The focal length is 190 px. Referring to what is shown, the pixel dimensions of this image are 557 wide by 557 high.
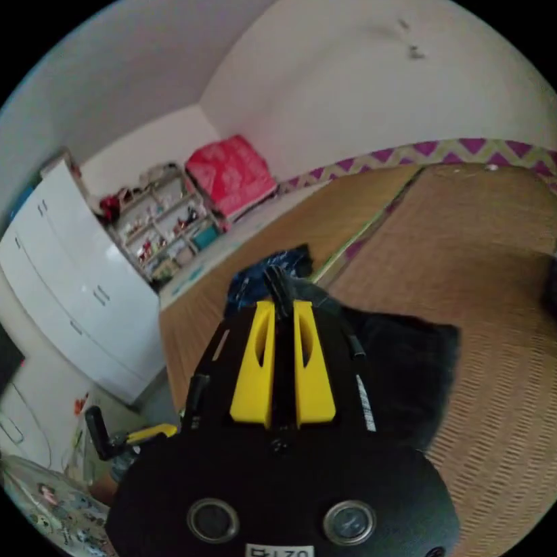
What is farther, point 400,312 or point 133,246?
point 133,246

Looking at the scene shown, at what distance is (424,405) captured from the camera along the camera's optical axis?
246 mm

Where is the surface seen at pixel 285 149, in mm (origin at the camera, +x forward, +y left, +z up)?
(2766, -115, 2110)

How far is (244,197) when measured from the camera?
3106 mm

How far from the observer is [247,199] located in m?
3.13

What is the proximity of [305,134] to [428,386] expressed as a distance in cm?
312.6

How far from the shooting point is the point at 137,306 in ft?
7.47

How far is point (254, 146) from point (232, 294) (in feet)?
10.86

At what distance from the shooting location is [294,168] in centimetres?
292.5

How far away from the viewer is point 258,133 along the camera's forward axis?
282.5 cm

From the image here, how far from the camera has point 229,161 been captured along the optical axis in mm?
2975

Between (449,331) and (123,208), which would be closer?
(449,331)

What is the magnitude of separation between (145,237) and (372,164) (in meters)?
3.62

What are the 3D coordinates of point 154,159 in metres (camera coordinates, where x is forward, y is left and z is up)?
(2.697, 2.230, 2.235)

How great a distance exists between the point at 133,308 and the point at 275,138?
3396 mm

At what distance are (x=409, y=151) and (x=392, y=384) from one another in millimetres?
2409

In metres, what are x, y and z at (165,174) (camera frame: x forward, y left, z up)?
(2.679, 1.898, 1.805)

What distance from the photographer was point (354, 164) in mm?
2195

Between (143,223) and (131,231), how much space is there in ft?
0.83

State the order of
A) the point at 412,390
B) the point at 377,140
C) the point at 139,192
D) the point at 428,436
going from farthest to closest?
the point at 139,192 → the point at 377,140 → the point at 412,390 → the point at 428,436

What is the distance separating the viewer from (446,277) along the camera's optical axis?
455mm

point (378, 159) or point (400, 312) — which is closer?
point (400, 312)

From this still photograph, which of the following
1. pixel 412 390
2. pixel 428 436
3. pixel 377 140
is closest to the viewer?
pixel 428 436
